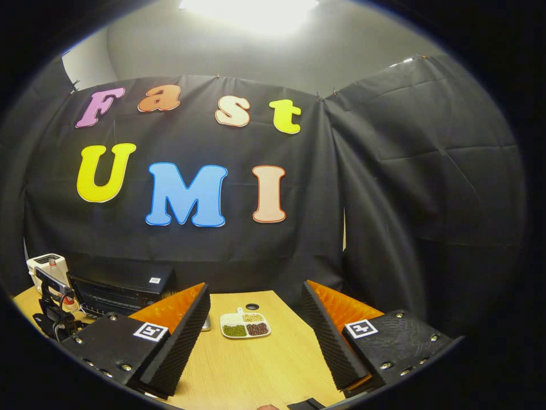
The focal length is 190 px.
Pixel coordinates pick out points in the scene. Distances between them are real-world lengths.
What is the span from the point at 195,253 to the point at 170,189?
316 millimetres

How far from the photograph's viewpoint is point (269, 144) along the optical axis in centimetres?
85.5

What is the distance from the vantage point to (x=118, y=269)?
400 millimetres

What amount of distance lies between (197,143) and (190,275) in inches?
25.68

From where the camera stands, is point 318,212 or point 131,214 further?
point 318,212

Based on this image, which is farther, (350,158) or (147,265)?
(350,158)

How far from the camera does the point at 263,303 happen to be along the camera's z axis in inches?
23.99

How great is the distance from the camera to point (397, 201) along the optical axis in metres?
0.618

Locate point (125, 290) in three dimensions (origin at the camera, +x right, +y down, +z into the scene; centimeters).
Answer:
(-36.2, 24.6, 29.6)

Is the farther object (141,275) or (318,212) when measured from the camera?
(318,212)

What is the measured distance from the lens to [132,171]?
1.992 ft

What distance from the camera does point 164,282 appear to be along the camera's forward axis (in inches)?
15.85

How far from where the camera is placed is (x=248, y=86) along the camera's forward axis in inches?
35.04

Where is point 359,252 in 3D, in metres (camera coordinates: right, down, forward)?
(0.401, 0.241, 0.750)

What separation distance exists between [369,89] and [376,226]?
2.828 ft

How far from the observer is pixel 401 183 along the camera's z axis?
1.938 ft

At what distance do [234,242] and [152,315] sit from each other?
0.672 metres

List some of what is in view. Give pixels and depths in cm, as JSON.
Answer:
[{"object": "divided dish", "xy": [244, 326], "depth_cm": 43.1}, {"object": "oven", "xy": [120, 292], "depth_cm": 28.9}]
